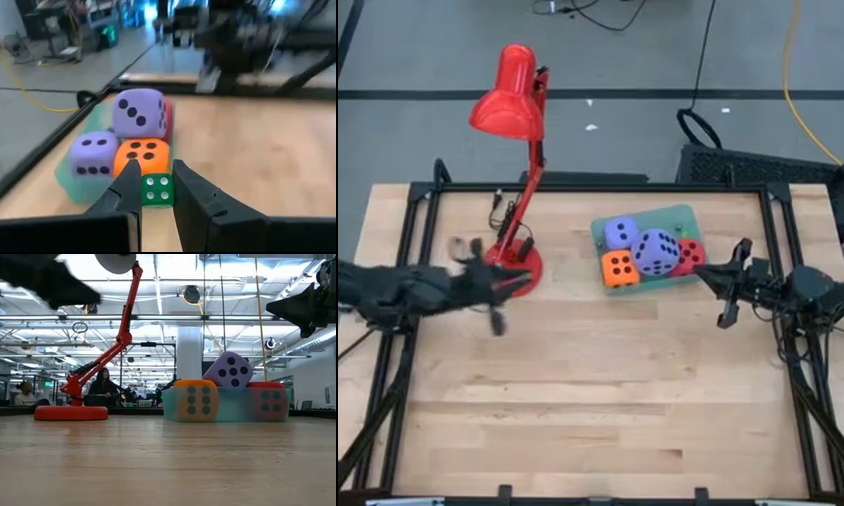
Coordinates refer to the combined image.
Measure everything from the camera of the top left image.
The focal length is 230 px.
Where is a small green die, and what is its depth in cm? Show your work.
Location: (157, 190)
Edges: (157, 174), (157, 206)
Size in the image = 206 - 174 = 32 px
Actual size ≈ 1.3 cm
Depth = focal length × actual size / size in the image = 230 × 1.3 / 32 = 9.3 cm
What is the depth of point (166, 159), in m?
0.331
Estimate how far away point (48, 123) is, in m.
2.337
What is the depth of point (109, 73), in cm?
343.0
